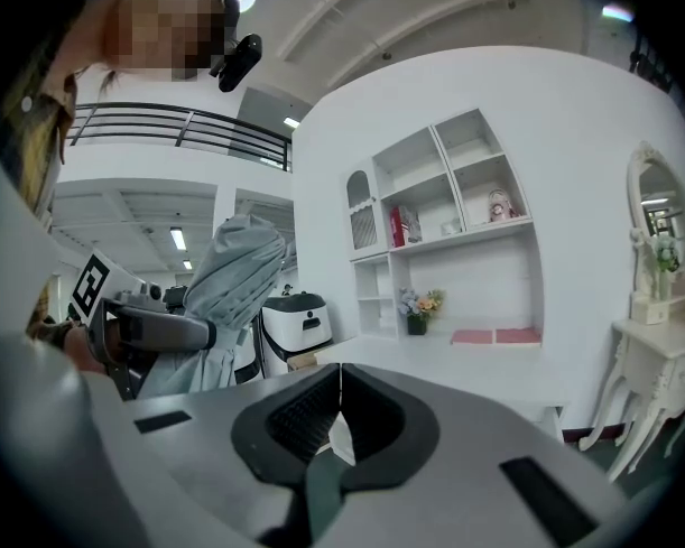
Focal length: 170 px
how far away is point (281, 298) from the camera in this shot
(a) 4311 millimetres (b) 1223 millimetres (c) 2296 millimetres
(b)

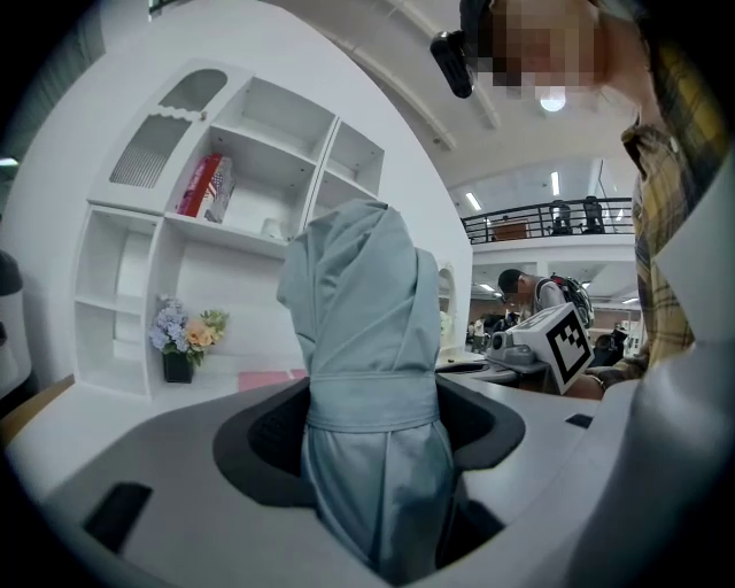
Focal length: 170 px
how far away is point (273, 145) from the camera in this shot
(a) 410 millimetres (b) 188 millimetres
(a)

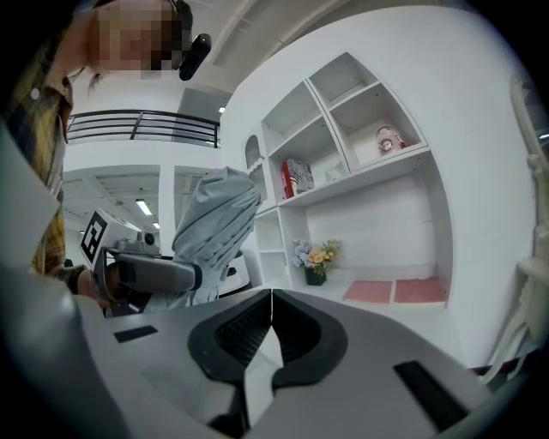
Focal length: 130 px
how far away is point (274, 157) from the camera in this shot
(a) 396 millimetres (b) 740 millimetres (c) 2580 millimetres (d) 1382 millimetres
(b)

